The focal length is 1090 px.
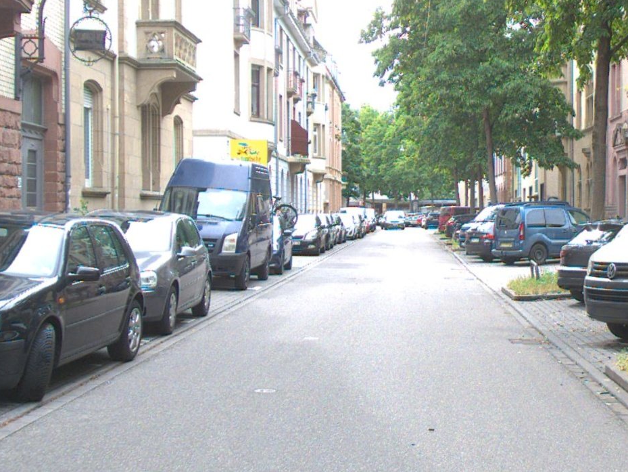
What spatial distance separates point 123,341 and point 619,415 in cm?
525

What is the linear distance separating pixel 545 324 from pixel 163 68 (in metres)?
12.9

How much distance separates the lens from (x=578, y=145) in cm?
5298

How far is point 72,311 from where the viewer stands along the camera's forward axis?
972 cm

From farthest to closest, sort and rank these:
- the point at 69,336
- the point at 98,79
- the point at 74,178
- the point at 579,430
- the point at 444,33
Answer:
the point at 444,33 > the point at 98,79 > the point at 74,178 > the point at 69,336 > the point at 579,430

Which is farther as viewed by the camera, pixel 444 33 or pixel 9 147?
pixel 444 33

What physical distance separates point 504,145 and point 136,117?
1317 inches

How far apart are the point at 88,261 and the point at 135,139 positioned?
49.5 ft

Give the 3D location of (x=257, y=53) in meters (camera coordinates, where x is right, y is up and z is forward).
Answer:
(-2.30, 7.12, 45.17)

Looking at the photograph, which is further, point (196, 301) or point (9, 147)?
point (9, 147)

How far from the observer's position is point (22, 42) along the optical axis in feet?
61.2

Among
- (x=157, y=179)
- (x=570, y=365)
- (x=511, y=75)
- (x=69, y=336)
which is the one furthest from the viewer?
(x=511, y=75)

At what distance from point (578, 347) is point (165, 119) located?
17592mm

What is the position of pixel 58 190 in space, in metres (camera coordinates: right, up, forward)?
(-4.63, 0.79, 20.63)

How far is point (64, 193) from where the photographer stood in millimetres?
20943

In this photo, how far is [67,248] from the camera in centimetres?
991

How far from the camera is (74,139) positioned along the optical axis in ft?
70.8

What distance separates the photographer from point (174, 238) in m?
14.7

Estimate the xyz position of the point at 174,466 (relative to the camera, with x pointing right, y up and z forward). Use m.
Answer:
(-0.84, -1.33, 6.83)

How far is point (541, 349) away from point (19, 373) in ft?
20.8

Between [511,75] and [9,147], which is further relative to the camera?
[511,75]

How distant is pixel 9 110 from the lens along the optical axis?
1811 centimetres

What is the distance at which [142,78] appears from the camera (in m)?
25.6
